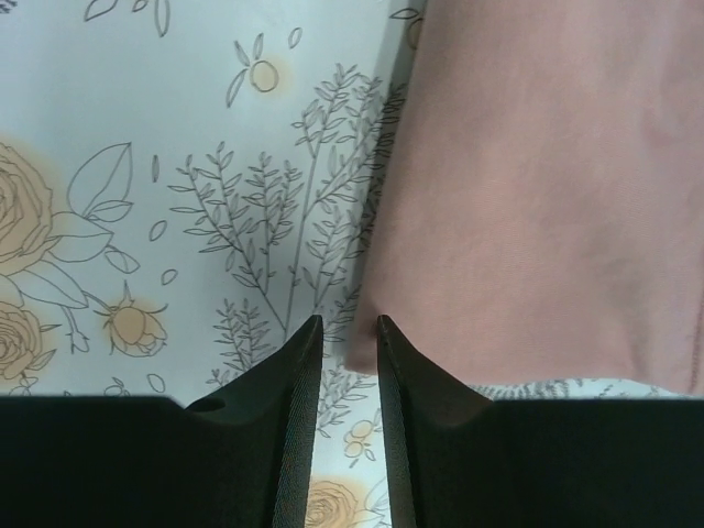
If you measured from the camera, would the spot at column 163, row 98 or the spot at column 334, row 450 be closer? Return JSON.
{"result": "spot at column 163, row 98"}
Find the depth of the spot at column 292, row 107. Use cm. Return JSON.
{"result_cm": 13.4}
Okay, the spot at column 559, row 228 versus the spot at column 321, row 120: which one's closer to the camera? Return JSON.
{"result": "spot at column 321, row 120"}
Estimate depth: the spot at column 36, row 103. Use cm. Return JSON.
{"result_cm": 11.4}
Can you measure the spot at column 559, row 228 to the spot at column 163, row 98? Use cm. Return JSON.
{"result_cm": 15.0}
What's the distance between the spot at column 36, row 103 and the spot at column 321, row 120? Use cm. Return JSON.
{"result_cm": 7.8}
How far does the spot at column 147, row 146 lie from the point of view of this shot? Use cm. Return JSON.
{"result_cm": 12.6}
